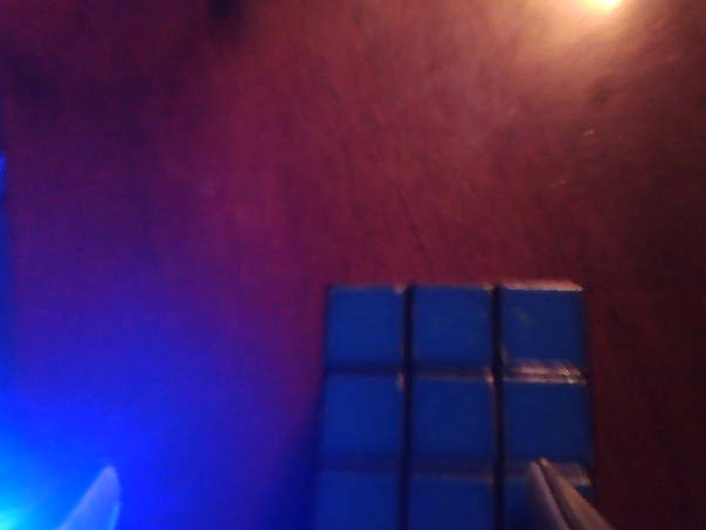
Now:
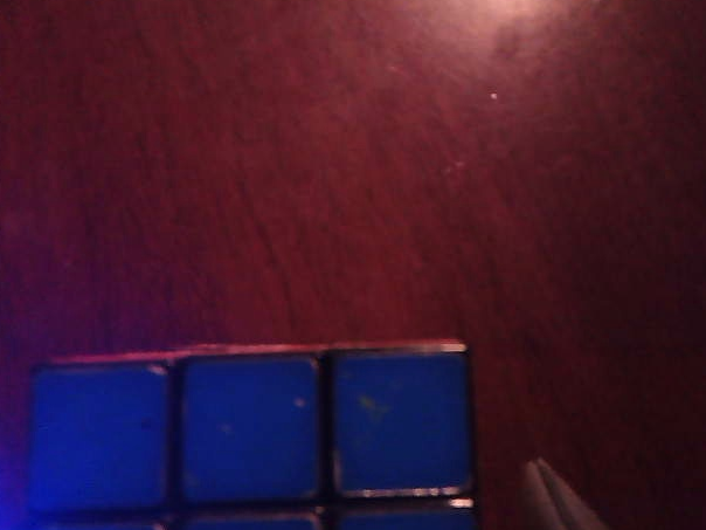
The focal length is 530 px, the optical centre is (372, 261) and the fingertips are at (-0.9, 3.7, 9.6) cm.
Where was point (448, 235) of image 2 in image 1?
[550, 233]
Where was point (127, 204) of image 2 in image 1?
[320, 203]
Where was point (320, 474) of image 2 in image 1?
[493, 353]
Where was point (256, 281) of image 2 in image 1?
[409, 260]
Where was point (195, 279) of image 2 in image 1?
[367, 256]
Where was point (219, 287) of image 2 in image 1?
[383, 263]
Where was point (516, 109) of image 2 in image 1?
[606, 142]
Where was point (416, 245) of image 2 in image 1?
[526, 238]
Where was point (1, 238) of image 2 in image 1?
[235, 221]
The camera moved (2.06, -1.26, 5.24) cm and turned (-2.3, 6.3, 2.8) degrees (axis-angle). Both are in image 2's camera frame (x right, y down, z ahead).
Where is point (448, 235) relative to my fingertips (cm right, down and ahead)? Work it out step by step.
Match in image 1: (550, 233)
Lens distortion: small
Without the rotation = (550, 233) rotated by (2.3, -6.3, -2.8) degrees = (486, 206)
Disparity in x = 486 − 448 = 38 px
Pixels from centre = 486 − 372 = 114 px
Depth = (focal length × move right − pixels from centre × move ahead) ÷ disparity = (530 × 2.06 − 114 × 5.24) ÷ 38 = (1091.8 − 597.36) ÷ 38 = 494.44 ÷ 38 = 13.0 cm
Right of the camera = (x − centre x) × depth ÷ focal length = (448 − 372) × 13.0 ÷ 530 = 1.9 cm
Down from the camera = (y − centre y) × depth ÷ focal length = (235 − 261) × 13.0 ÷ 530 = -0.6 cm
Offset = (right, down, depth) − fingertips = (1.9, -0.6, 13.0) − (-0.9, 3.7, 9.6) = (2.8, -4.3, 3.4) cm
Between the fingers? no
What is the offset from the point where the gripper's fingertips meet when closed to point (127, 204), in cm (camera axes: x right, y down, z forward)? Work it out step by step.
Match in image 1: (320, 203)
Lens distortion: small
Without the rotation = (320, 203) rotated by (2.3, -6.3, -2.8) degrees = (256, 184)
Disparity in x = 256 − 127 = 129 px
Pixels from centre = 256 − 372 = -116 px
Depth = (focal length × move right − pixels from centre × move ahead) ÷ disparity = (530 × 2.06 − (-116) × 5.24) ÷ 129 = (1091.8 − (-607.84)) ÷ 129 = 1699.64 ÷ 129 = 13.2 cm
Right of the camera = (x − centre x) × depth ÷ focal length = (127 − 372) × 13.2 ÷ 530 = -6.1 cm
Down from the camera = (y − centre y) × depth ÷ focal length = (204 − 261) × 13.2 ÷ 530 = -1.4 cm
Offset = (right, down, depth) − fingertips = (-6.1, -1.4, 13.2) − (-0.9, 3.7, 9.6) = (-5.2, -5.1, 3.6) cm
Between the fingers? no
